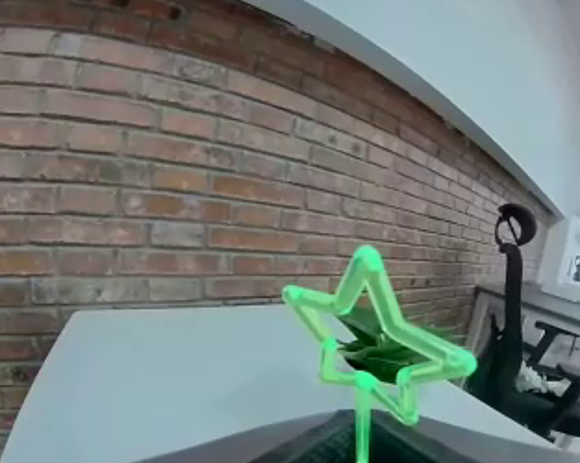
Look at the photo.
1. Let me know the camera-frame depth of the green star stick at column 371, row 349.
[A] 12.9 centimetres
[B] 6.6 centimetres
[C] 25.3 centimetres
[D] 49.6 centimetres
[C]
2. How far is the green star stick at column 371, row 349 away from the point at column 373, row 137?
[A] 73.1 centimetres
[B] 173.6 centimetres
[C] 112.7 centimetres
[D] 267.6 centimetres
[A]
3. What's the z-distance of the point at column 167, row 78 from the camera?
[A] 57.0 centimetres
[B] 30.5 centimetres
[A]
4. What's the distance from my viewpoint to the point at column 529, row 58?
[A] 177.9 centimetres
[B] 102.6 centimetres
[B]
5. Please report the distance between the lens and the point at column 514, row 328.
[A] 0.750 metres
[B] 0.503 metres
[A]
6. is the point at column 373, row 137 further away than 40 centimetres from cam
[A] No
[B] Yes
[B]
